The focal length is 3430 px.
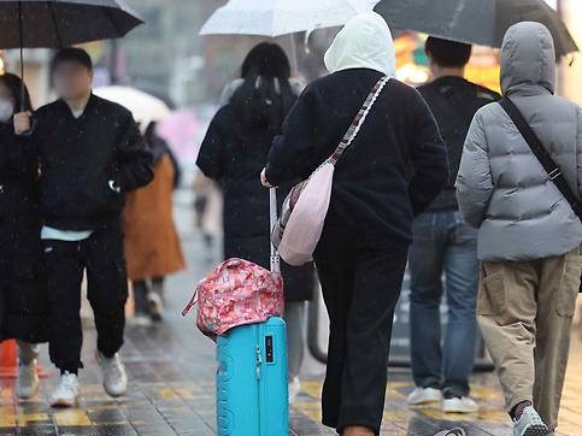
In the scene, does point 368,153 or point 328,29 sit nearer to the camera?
point 368,153

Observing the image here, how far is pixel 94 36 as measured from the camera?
20.5m

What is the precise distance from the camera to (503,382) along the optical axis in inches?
611

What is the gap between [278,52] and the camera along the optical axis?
62.7 ft

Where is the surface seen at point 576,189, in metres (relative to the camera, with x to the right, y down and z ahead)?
(1.29, -0.13, 15.57)

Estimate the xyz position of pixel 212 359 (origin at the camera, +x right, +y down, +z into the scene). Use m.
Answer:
(-0.57, 1.02, 24.83)

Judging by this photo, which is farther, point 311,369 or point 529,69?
point 311,369

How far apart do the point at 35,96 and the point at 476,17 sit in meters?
45.0

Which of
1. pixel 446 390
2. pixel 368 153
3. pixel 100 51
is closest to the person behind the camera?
pixel 368 153

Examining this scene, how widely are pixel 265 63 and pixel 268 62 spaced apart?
0.02m

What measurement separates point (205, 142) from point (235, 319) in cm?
409

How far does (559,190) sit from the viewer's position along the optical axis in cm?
1559

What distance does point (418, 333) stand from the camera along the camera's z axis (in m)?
19.4

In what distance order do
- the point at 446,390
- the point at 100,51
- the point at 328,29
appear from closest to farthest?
the point at 446,390
the point at 328,29
the point at 100,51

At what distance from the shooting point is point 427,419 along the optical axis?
714 inches

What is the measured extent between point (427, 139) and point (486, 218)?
0.91 meters

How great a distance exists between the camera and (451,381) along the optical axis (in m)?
18.8

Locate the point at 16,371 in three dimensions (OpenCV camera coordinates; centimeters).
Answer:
(-179, 100, 2237)

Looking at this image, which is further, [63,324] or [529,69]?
[63,324]

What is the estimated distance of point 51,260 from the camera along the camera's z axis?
745 inches

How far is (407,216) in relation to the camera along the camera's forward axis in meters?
15.0

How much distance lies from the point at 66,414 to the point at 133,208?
1297cm

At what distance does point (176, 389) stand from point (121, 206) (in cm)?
236
